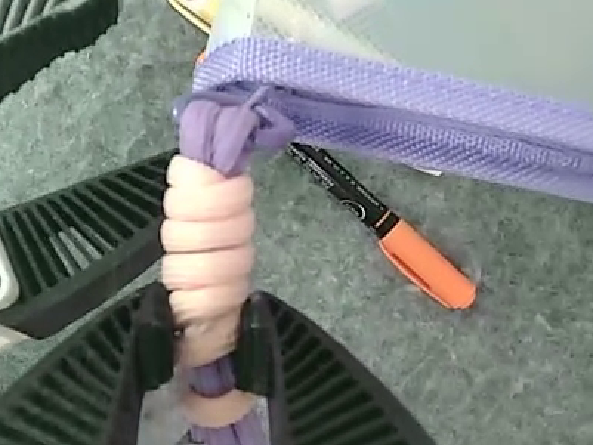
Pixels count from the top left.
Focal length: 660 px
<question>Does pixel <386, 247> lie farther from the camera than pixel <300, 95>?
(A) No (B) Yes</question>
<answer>B</answer>
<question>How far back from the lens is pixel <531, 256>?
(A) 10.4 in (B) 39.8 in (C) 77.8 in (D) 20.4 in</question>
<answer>A</answer>
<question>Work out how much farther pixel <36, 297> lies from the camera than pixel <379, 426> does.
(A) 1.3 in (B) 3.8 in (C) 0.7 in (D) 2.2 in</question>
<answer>A</answer>
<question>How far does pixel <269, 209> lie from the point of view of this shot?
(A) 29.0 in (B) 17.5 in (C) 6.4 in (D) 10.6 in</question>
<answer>D</answer>
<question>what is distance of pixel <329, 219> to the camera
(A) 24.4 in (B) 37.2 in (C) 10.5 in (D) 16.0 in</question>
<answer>C</answer>
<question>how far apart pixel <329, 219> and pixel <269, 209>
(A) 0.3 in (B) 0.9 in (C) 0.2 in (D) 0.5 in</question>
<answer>B</answer>
